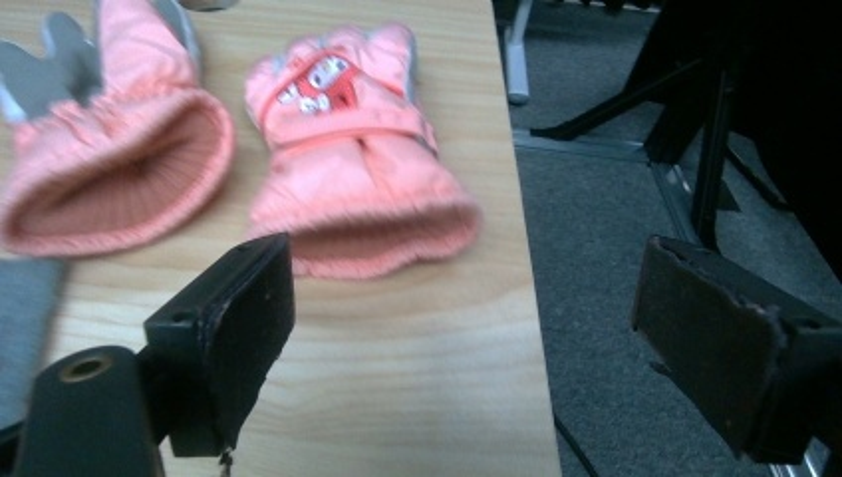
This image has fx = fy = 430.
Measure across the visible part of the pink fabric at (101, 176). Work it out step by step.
Actual size ≈ 12.0 cm
Endpoints: (46, 256), (187, 54)
Apparent size = √((187 - 46)² + (256 - 54)²) = 246 px
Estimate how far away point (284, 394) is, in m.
0.165
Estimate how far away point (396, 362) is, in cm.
17.6
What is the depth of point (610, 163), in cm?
123.7
